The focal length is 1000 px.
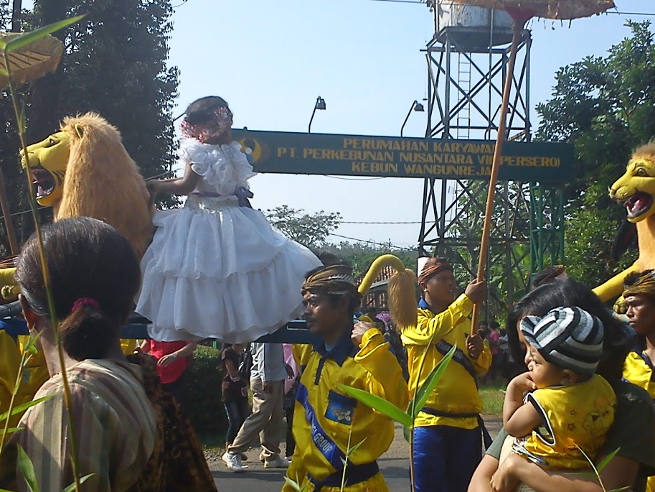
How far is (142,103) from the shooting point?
1674 centimetres

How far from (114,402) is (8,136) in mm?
14739

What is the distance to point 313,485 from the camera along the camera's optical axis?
3.83 metres

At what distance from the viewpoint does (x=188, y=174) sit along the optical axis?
449 cm

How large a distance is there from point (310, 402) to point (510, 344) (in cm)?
114

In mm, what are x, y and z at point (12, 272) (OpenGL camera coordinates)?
(-1300, -110, -4255)

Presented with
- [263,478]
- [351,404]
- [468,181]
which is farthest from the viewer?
[468,181]

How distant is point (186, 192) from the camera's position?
4.49 metres

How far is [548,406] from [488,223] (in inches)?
78.3

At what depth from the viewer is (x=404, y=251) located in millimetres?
35146

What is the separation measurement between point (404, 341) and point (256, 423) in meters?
3.84

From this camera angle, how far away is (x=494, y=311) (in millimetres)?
17908

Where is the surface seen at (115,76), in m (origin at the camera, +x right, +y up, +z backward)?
(-3.34, 2.68, -16.17)

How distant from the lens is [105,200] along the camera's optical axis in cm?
416

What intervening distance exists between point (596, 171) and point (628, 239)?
11.3 metres

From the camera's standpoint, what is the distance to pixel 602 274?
15360mm

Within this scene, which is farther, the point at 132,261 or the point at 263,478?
the point at 263,478

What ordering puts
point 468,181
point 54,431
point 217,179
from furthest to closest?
point 468,181 > point 217,179 > point 54,431

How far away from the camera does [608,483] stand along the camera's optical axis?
246 cm

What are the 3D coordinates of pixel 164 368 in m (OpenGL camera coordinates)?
(-0.92, -0.69, -5.75)

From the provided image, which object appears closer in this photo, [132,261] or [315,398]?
[132,261]

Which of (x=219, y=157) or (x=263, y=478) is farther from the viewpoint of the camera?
(x=263, y=478)

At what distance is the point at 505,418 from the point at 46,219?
5124 millimetres
